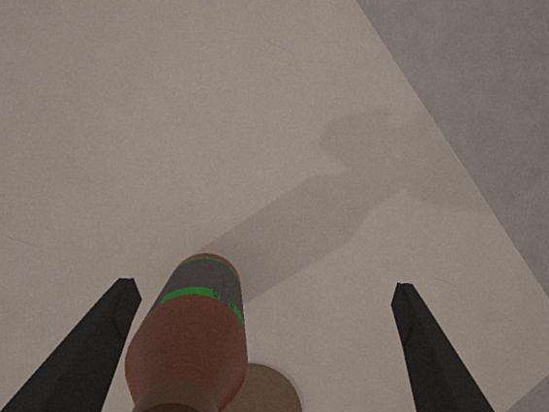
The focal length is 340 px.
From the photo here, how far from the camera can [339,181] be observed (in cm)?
27.4

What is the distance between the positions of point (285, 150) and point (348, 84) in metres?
0.07

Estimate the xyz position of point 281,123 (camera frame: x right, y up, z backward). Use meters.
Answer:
(0.005, 0.064, -0.264)

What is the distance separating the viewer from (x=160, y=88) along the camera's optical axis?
0.25 meters

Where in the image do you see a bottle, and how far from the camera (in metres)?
[188, 354], 0.132 metres

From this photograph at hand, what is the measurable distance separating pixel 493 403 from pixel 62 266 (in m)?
0.39

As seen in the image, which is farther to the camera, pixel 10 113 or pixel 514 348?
pixel 514 348

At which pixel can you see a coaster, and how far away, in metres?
(262, 408), 0.276 metres

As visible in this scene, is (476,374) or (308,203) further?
(476,374)

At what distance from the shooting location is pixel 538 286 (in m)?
0.30

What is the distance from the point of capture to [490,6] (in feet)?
3.32

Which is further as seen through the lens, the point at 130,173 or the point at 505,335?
the point at 505,335

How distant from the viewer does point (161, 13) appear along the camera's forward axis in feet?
0.81

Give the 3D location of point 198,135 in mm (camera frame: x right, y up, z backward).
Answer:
(-57, 53, -257)

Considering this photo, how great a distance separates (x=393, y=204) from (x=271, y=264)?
0.369 feet

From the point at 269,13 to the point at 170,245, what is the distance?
7.52 inches

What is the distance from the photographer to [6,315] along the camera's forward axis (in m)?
0.25

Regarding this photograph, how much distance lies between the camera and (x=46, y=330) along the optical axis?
0.25 metres

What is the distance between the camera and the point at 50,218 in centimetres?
24.9
